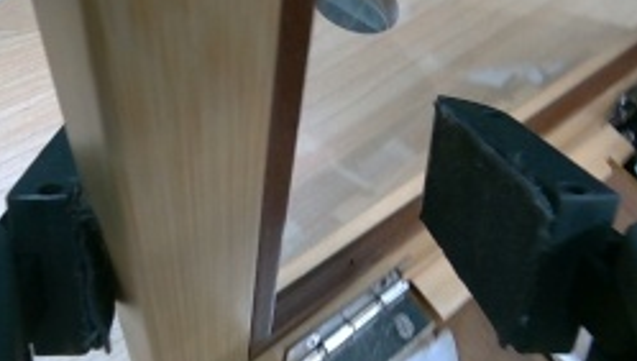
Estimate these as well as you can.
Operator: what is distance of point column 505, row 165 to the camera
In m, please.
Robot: ~0.072 meters
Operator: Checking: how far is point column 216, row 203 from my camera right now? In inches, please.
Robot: ~2.7 inches
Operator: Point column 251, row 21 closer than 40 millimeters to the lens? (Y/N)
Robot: N
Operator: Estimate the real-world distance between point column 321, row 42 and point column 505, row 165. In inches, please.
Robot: ~8.5 inches
